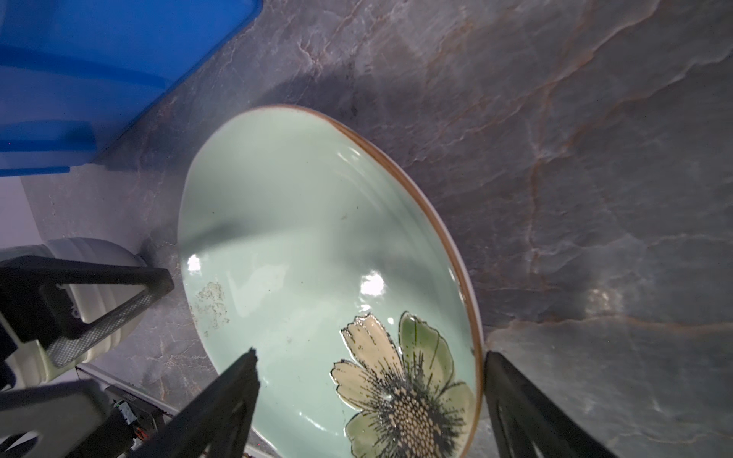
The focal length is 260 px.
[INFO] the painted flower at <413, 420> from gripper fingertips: 2.1 in.
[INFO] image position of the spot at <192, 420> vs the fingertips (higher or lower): Lower.
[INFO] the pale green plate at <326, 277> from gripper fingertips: 2.3 in.
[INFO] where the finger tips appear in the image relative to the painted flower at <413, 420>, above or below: Above.
